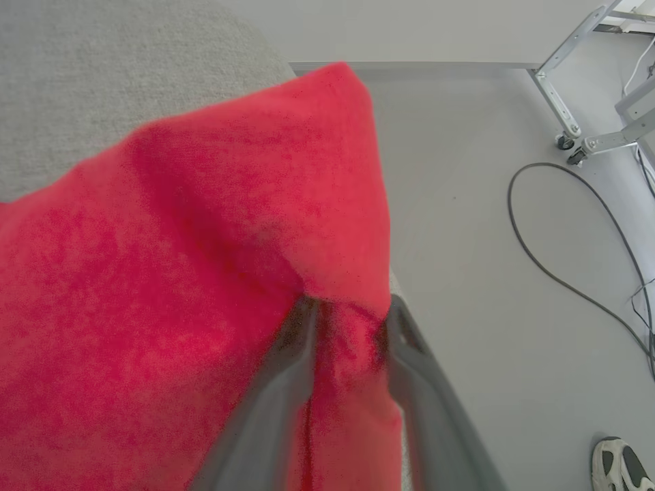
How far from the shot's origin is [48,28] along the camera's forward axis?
0.645ft

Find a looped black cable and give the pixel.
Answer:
(534, 258)

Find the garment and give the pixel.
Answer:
[114, 307]

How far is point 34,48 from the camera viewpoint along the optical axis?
7.37 inches

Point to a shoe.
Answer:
(619, 468)

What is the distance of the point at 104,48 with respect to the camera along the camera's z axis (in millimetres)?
195

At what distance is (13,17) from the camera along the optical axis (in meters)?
0.194
